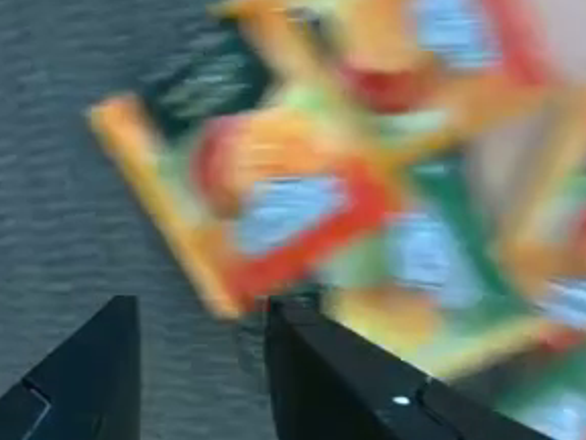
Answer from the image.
depth at the surface at <318, 172> (cm):
20.1
the surface at <552, 320> depth (from camera) (cm):
20.6
distance camera to the surface at <389, 90> (cm):
20.0
viewer distance to the surface at <163, 371> (cm):
21.0
lens-to-surface at <218, 404> distance (cm):
21.0
the surface at <80, 145>–the surface at <163, 371> distance (cm):
7.8
